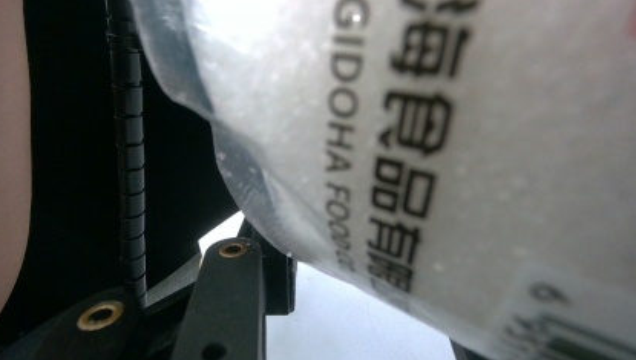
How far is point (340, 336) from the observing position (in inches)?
9.42

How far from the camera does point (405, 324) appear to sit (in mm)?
226

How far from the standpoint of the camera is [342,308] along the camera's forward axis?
0.832 ft

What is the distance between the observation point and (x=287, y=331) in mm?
261

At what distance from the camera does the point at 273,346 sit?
25.8 cm

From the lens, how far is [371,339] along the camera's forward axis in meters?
0.228

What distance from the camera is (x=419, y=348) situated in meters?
0.211

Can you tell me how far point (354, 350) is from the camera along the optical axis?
0.749ft
